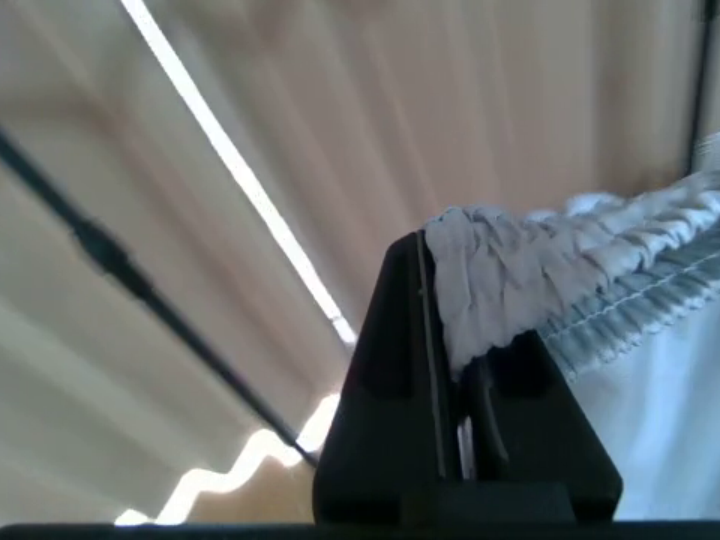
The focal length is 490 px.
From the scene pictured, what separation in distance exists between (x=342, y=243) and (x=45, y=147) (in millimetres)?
445

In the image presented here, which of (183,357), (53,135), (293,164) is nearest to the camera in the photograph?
(53,135)

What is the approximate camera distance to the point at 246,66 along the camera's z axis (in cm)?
66.1

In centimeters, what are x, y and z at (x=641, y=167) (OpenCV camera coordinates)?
(59.4, -21.8, 97.9)

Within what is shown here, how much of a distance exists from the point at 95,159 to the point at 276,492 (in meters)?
0.786

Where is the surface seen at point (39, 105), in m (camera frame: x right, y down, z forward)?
(-0.384, -0.198, 0.612)

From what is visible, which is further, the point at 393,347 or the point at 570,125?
the point at 570,125

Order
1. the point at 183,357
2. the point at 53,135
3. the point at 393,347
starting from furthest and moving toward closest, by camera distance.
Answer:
the point at 183,357, the point at 53,135, the point at 393,347

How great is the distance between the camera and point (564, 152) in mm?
891

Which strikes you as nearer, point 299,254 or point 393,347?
point 393,347

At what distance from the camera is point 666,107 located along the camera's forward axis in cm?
91.4

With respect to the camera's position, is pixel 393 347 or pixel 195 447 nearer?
pixel 393 347

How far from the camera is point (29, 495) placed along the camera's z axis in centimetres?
96.3

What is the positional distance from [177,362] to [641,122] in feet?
3.248

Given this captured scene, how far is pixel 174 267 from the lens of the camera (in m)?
0.791

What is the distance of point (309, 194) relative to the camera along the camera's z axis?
79.3cm

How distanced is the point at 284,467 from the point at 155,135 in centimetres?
78.8

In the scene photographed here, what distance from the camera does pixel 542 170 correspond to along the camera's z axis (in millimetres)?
909

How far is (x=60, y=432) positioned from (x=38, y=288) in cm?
32.7

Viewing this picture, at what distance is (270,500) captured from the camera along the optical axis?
1.087 metres

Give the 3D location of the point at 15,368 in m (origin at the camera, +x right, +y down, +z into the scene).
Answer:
(-0.552, 0.158, 0.821)

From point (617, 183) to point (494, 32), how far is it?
0.457 meters

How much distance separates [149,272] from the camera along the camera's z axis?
766mm
